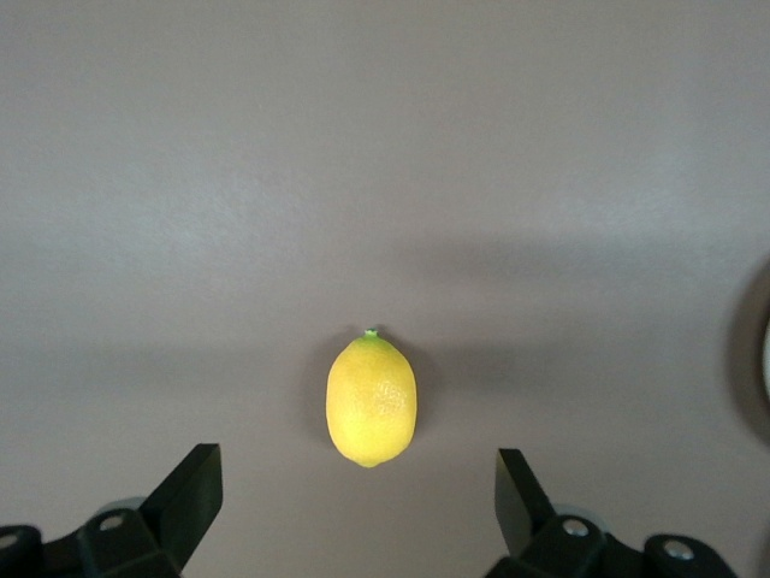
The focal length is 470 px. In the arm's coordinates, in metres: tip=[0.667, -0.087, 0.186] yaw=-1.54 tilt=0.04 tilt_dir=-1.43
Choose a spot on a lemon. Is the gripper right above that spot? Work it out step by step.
Lemon: pixel (371, 399)
Going straight down, the gripper lands at: (363, 374)
Error right in the image ≈ 0.005 m
Error up in the image ≈ -0.015 m
Image right, in the arm's axes = (cos(yaw), sin(yaw)) = (cos(-1.54), sin(-1.54)) = (0.031, -1.000)
Image up, in the arm's axes = (-sin(yaw), cos(yaw)) = (1.000, 0.031)
Move = error right × image right + error up × image up = 0.005 × (0.031, -1.000) + (-0.015) × (1.000, 0.031) = (-0.015, -0.005) m
New position = tip + move = (0.667, -0.087) + (-0.015, -0.005) = (0.652, -0.092) m
Length of the move = √((-0.015)² + (-0.005)²) = 0.016 m
Lined up (within 0.02 m)? 0.016 < 0.02, so yes
